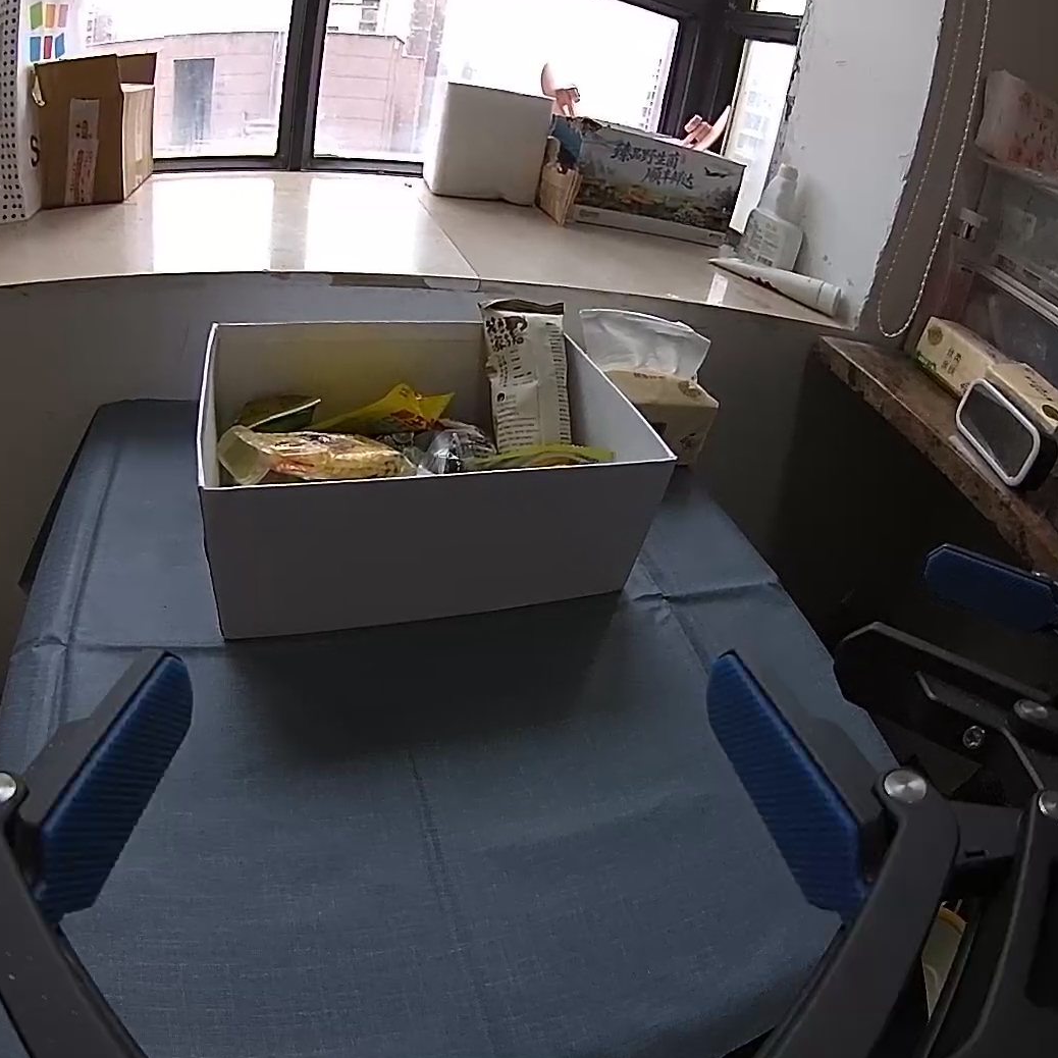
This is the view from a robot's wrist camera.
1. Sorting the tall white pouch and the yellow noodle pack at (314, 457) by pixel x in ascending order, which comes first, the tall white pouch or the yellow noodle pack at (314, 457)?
the yellow noodle pack
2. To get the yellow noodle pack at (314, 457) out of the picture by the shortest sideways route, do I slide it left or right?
left
